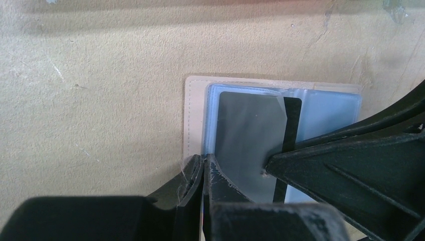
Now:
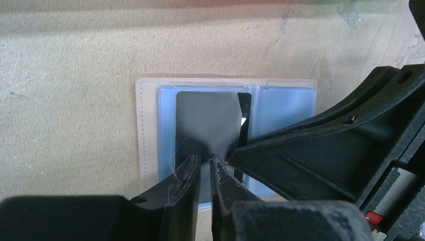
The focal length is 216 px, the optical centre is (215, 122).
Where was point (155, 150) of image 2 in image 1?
[198, 144]
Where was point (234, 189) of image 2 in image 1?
on the gripper
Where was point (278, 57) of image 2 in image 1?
[319, 55]
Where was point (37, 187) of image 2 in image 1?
[93, 174]
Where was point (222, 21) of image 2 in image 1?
[267, 18]
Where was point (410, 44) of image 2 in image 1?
out of view
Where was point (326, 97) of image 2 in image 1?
[366, 96]
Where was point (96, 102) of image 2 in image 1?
[148, 95]
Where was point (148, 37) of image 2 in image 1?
[197, 34]
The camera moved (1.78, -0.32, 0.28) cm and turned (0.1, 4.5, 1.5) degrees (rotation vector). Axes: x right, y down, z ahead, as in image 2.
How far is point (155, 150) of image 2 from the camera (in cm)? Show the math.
Match in image 1: (198, 144)
Lens distortion: small
Corrected for the turn = (198, 144) rotated by (-0.1, -4.5, -1.5) degrees = (181, 145)
Parallax in x = 181 - 155 = 26 px
Pixels from centre = 181 - 215 = -34 px
Depth = (focal length × move right - pixels from centre × move ahead) / parallax = (216 × 1.78 - (-34) × 0.28) / 26 = (384.48 - (-9.52)) / 26 = 394 / 26 = 15.2 cm
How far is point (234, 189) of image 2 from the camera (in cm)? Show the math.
Match in image 1: it moves with the camera, so can't triangulate
Estimated depth ≈ 8.5 cm
